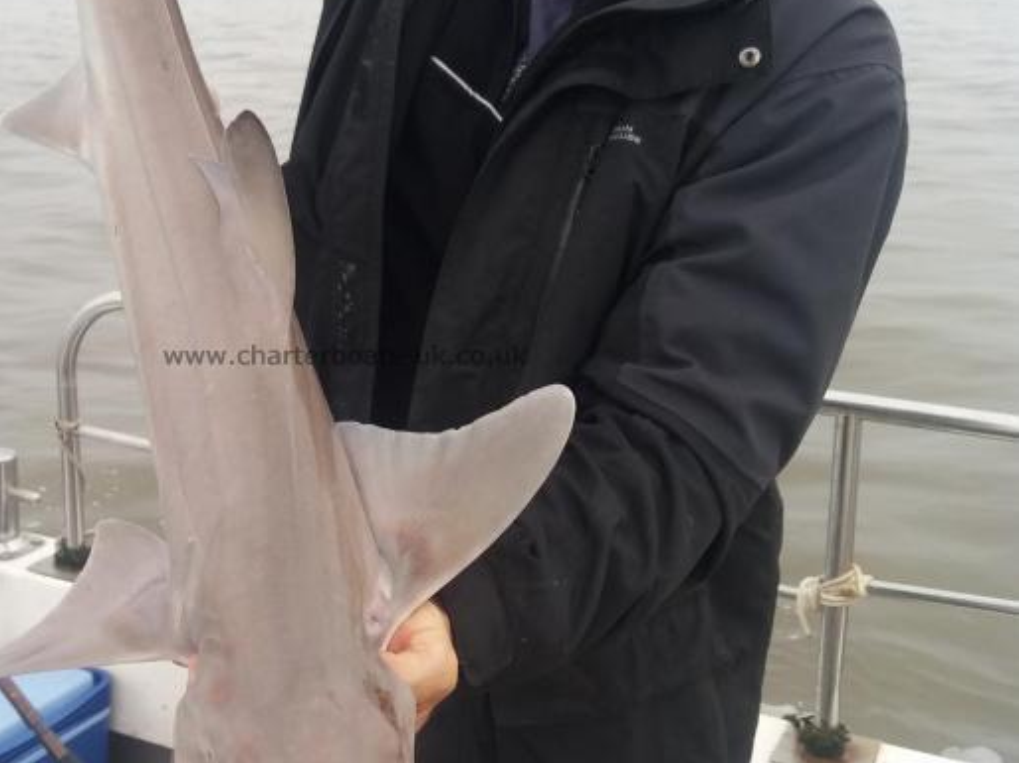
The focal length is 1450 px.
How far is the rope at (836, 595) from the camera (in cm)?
290.6
